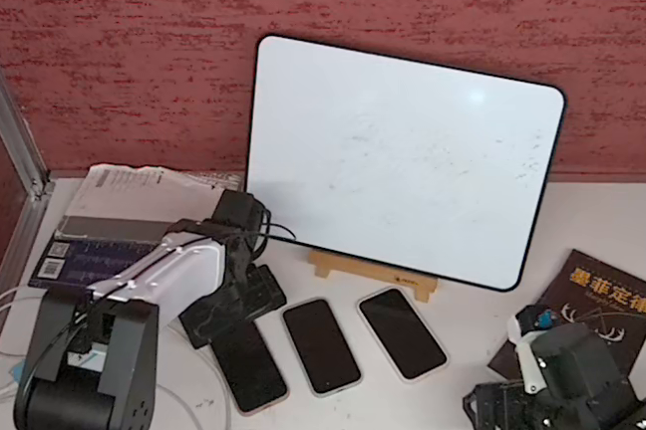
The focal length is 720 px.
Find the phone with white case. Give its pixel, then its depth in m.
(327, 362), 0.995 m
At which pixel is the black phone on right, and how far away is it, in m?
(409, 343), 1.013 m
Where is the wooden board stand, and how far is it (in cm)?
(324, 262), 107.1 cm
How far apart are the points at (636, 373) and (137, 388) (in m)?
0.696
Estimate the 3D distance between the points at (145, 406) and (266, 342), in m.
0.437
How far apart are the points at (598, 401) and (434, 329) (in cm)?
40.4
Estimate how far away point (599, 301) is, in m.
1.043
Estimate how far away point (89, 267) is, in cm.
108.5
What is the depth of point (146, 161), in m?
1.248
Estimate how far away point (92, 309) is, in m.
0.597
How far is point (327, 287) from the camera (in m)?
1.083
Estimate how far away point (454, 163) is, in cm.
97.1
